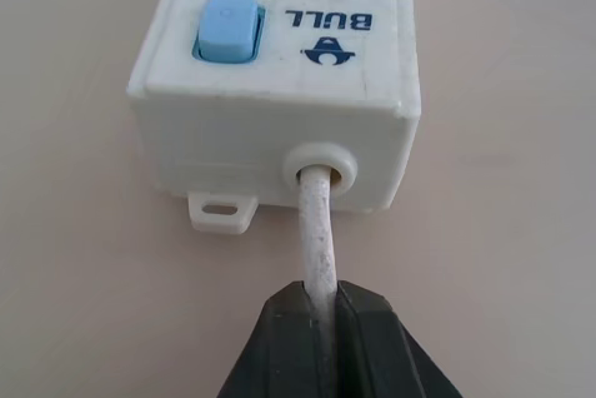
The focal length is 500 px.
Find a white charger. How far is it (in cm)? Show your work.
Position in the image: (276, 66)
Endpoints: (130, 96), (419, 96)
Size in the image = 419 - 130 = 289 px
Real size: about 6.0 cm
Depth = focal length * real size / size in the image = 500 * 6.0 / 289 = 10.4 cm
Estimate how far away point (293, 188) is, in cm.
11.4
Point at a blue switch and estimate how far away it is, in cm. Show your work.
Position in the image: (229, 28)
Endpoints: (201, 25), (259, 30)
Size in the image = sqrt((259 - 201)^2 + (30 - 25)^2) = 58 px
Real size: about 1.3 cm
Depth = focal length * real size / size in the image = 500 * 1.3 / 58 = 11.2 cm
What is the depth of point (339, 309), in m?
0.086
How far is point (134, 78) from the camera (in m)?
0.104
